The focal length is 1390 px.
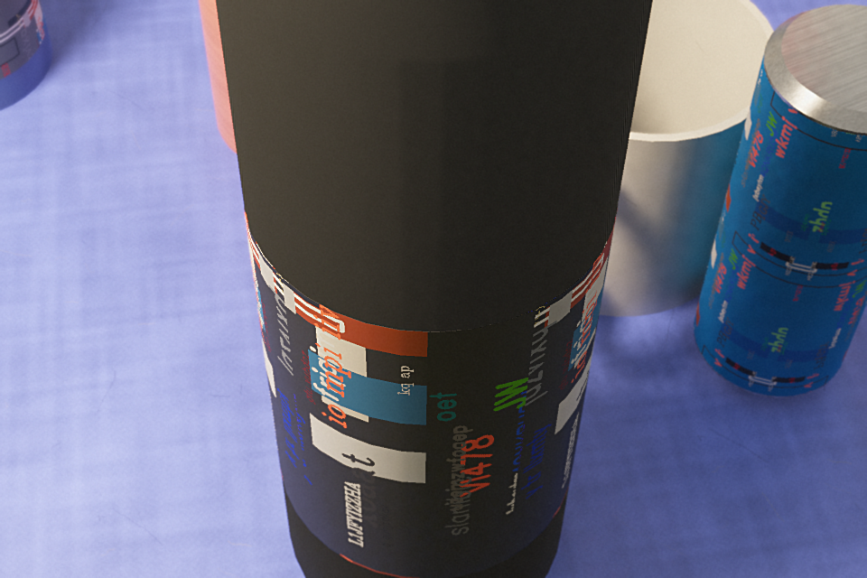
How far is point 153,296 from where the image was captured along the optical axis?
502mm

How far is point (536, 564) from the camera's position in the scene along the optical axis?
414mm

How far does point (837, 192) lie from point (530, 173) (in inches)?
6.24

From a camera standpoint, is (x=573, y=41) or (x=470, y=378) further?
(x=470, y=378)

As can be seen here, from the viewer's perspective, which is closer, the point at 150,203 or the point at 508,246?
the point at 508,246

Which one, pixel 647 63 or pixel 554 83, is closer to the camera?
pixel 554 83

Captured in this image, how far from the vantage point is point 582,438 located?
0.47m

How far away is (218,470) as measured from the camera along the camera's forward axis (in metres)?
0.46

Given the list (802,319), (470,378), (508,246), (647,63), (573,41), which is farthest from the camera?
(647,63)

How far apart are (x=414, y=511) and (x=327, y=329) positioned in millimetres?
73

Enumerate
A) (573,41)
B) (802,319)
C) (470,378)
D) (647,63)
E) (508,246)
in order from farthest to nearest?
(647,63) → (802,319) → (470,378) → (508,246) → (573,41)

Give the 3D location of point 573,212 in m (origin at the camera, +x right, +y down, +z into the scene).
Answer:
(0.029, -0.016, 0.286)

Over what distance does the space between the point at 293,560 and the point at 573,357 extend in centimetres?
14.5

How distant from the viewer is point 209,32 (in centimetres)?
50.7

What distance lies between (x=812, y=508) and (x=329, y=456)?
180 millimetres

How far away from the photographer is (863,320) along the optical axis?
499 mm

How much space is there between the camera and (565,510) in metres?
0.45

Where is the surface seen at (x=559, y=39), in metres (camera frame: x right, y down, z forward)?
(0.022, -0.044, 0.243)

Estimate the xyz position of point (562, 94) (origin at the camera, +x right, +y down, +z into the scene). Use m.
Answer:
(0.024, -0.036, 0.254)

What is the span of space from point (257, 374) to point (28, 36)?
17.9cm

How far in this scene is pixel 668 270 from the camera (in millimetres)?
481

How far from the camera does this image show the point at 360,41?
239mm

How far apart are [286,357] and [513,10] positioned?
0.13m
